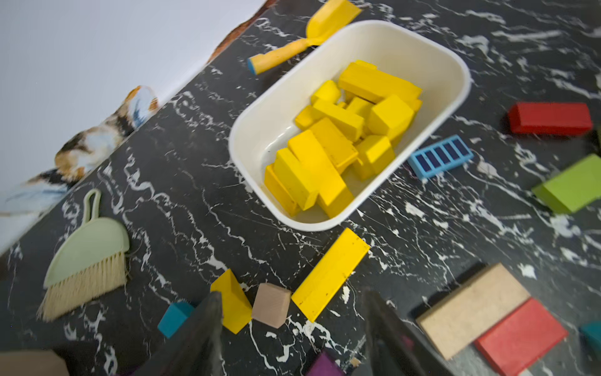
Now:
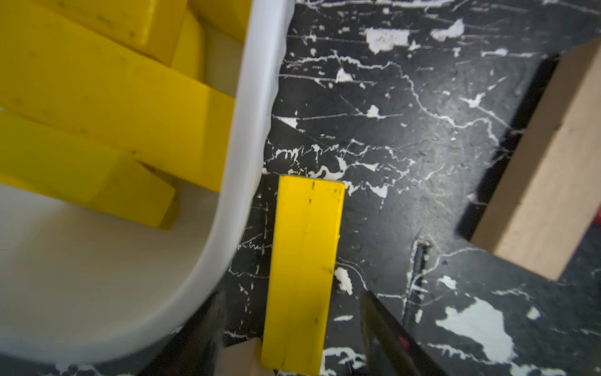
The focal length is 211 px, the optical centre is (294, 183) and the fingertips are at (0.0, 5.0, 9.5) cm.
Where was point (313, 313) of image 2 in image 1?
[327, 290]
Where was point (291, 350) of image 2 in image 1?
[308, 300]
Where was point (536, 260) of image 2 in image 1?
[440, 341]
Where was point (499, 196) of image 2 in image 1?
[436, 305]
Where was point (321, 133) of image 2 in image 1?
[370, 225]
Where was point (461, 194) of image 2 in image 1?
[420, 293]
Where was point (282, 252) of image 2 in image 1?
[329, 256]
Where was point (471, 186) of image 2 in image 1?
[426, 293]
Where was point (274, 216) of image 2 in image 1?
[333, 242]
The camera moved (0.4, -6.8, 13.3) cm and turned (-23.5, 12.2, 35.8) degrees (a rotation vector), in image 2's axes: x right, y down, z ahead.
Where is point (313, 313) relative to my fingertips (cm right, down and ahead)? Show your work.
Same point in image 1: (327, 290)
Lens distortion: small
Corrected for the turn = (327, 290) rotated by (23.5, -12.2, -35.8) degrees = (308, 178)
Parallax in y = 178 - 313 = -135 px
Pixels from centre = 178 - 183 = -5 px
Depth = (focal length · move down - pixels from centre · move ahead) / parallax = (211 · (-6.8) - (-5) · 13.3) / (-135) = (-1434.8 - (-66.5)) / (-135) = -1368.3 / (-135) = 10.1 cm
Right of the camera ≈ 0.9 cm
Down from the camera ≈ 5.9 cm
Offset = (right, down, depth) - fingertips = (0.9, 5.9, 10.1) - (0.0, 5.0, 9.5) = (0.9, 0.9, 0.6) cm
If I closed now, would that point be between the fingertips? maybe
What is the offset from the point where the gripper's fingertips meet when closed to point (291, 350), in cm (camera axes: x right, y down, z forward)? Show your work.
Same point in image 1: (308, 300)
Lens distortion: small
Corrected for the turn = (308, 300) rotated by (23.5, -12.2, -35.8) degrees = (299, 194)
Parallax in y = 194 - 350 = -156 px
Pixels from centre = 194 - 183 = 11 px
Depth = (focal length · move down - pixels from centre · move ahead) / parallax = (211 · (-6.8) - 11 · 13.3) / (-156) = (-1434.8 - 146.3) / (-156) = -1581.1 / (-156) = 10.1 cm
Right of the camera ≈ -0.1 cm
Down from the camera ≈ 7.5 cm
Offset = (right, down, depth) - fingertips = (-0.1, 7.5, 10.1) - (0.0, 5.0, 9.5) = (-0.1, 2.5, 0.6) cm
If I closed now, would that point be between the fingertips? no
